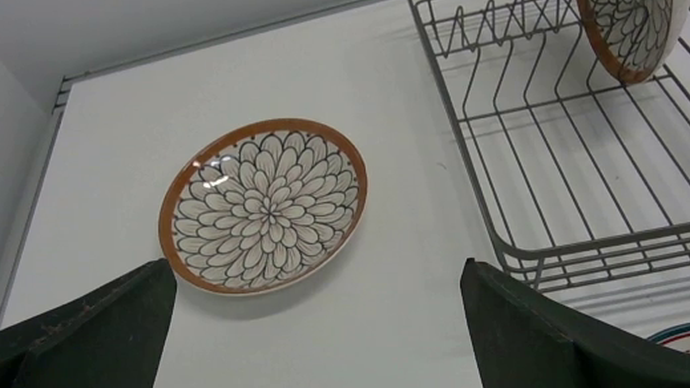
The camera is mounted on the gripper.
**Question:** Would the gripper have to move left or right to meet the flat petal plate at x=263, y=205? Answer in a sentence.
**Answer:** From the hand's current position, the flat petal plate is to the left.

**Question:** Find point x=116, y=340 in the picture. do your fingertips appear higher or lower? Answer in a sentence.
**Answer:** In the picture, the fingertips appear higher than point x=116, y=340.

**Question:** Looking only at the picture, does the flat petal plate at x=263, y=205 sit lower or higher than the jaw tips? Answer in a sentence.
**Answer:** The flat petal plate at x=263, y=205 is higher in the picture.

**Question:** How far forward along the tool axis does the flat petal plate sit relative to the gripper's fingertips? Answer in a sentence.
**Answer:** The fingertips would draw even with the flat petal plate after a forward move of 0.257 meters.

